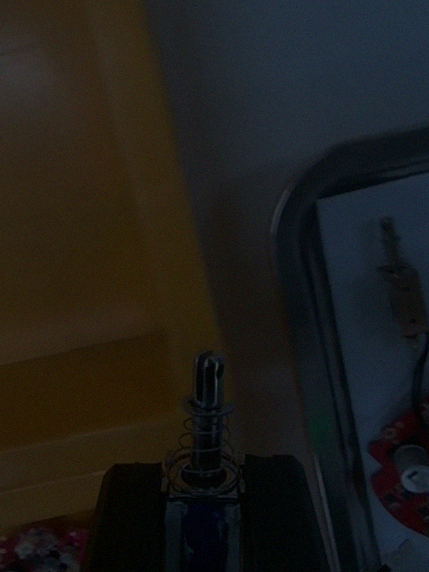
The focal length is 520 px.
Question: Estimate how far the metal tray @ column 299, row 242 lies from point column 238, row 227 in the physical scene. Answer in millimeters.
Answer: The estimated distance from the metal tray @ column 299, row 242 to point column 238, row 227 is 31 mm.

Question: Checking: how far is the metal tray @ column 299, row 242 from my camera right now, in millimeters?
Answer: From the viewpoint of this photo, the metal tray @ column 299, row 242 is 212 mm away.

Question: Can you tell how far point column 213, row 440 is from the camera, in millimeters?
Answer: The depth of point column 213, row 440 is 102 mm.

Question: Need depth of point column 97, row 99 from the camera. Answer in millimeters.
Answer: Point column 97, row 99 lies at roughly 211 mm from the camera.

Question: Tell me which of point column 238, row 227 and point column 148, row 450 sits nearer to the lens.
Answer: Checking point column 238, row 227 against point column 148, row 450, the one with less depth is point column 148, row 450.

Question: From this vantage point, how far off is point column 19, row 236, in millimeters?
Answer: The camera sees point column 19, row 236 at a depth of 228 mm.

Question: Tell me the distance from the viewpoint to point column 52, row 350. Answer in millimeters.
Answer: Seen from the camera, point column 52, row 350 lies at a depth of 244 mm.

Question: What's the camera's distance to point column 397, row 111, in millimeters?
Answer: Point column 397, row 111 sits 218 mm from the camera.

